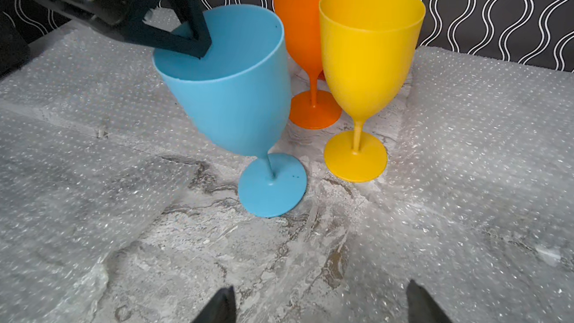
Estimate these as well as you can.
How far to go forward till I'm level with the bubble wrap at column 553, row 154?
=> 253 mm
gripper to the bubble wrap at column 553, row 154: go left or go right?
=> right
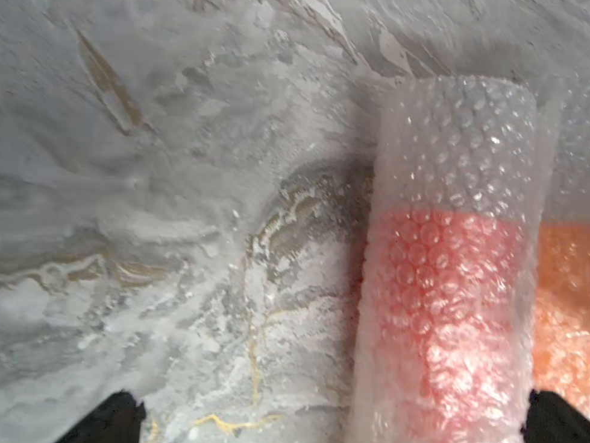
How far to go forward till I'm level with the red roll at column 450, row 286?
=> 87 mm
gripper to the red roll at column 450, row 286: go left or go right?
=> right
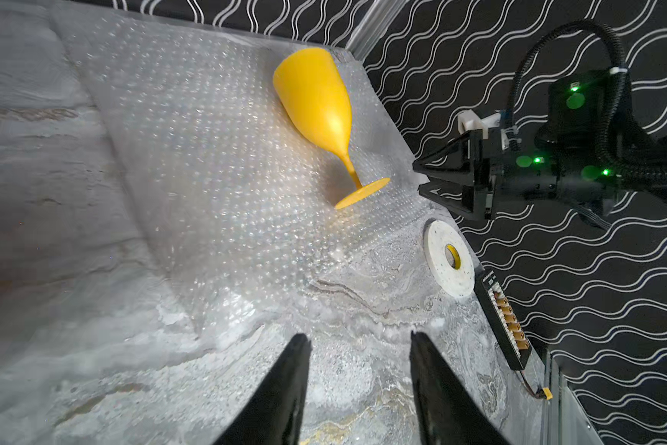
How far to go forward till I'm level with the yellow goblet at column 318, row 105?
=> 264 mm
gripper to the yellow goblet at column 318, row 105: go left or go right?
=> left
